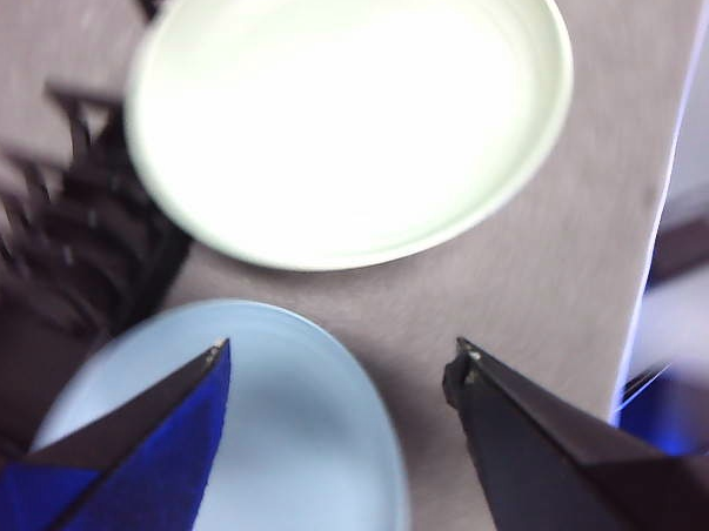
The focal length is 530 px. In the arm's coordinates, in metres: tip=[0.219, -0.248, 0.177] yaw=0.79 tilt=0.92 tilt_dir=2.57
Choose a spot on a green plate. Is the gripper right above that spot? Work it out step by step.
Green plate: at (346, 108)
Where the gripper would land: (437, 479)
Gap right in the picture ~ -0.026 m
Gap up in the picture ~ 0.192 m
Picture right, in the arm's axes = (cos(yaw), sin(yaw)) = (cos(0.79), sin(0.79)) = (0.704, 0.710)
Picture up, in the arm's axes = (-sin(yaw), cos(yaw)) = (-0.710, 0.704)
Move = gap right * picture right + gap up * picture up = -0.026 * (0.704, 0.710) + 0.192 * (-0.710, 0.704) = (-0.155, 0.117) m
Target = tip + move = (0.219, -0.248) + (-0.155, 0.117) = (0.064, -0.131) m
Distance to move = sqrt((-0.155)**2 + 0.117**2) = 0.194 m
Lined up (within 0.02 m)? 0.194 >= 0.02, so no
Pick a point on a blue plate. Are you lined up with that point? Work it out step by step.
Blue plate: at (262, 436)
Where the gripper would land: (437, 479)
Gap right in the picture ~ -0.093 m
Gap up in the picture ~ 0.025 m
Picture right, in the arm's axes = (cos(yaw), sin(yaw)) = (cos(0.79), sin(0.79)) = (0.704, 0.710)
Picture up, in the arm's axes = (-sin(yaw), cos(yaw)) = (-0.710, 0.704)
Move = gap right * picture right + gap up * picture up = -0.093 * (0.704, 0.710) + 0.025 * (-0.710, 0.704) = (-0.083, -0.048) m
Target = tip + move = (0.219, -0.248) + (-0.083, -0.048) = (0.136, -0.296) m
Distance to move = sqrt((-0.083)**2 + (-0.048)**2) = 0.096 m
Lined up (within 0.02 m)? 0.096 >= 0.02, so no
